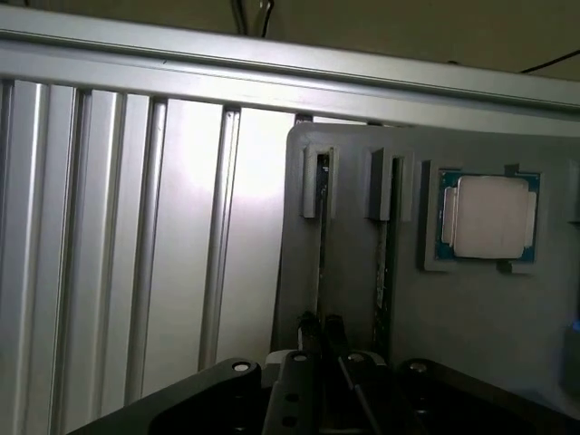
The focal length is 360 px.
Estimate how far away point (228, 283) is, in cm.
19.5
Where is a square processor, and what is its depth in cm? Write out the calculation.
Position in the image: (488, 212)
Edge pixels: (439, 214), (536, 218)
Span in pixels = sqrt((536 - 439)^2 + (218 - 214)^2) = 97 px
Real span: about 5.1 cm
Distance from the camera = focal length * real span / span in pixels = 360 * 5.1 / 97 = 18.9 cm
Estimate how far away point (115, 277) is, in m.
0.193
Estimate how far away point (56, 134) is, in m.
0.188
